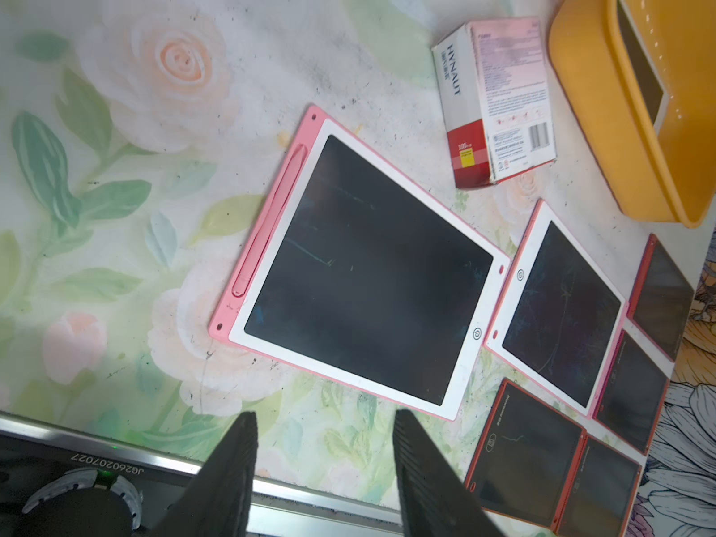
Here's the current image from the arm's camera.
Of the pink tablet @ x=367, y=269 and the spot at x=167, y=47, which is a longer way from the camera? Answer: The pink tablet @ x=367, y=269.
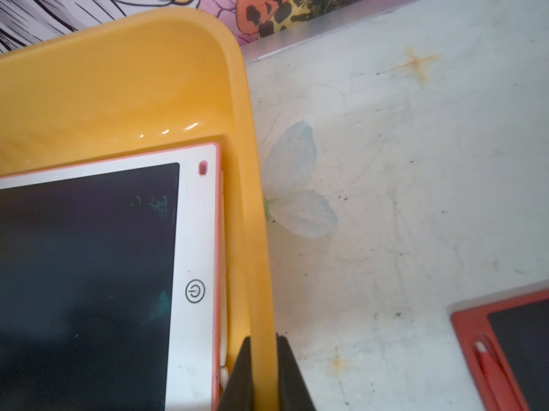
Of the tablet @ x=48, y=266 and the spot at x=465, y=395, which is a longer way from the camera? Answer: The tablet @ x=48, y=266.
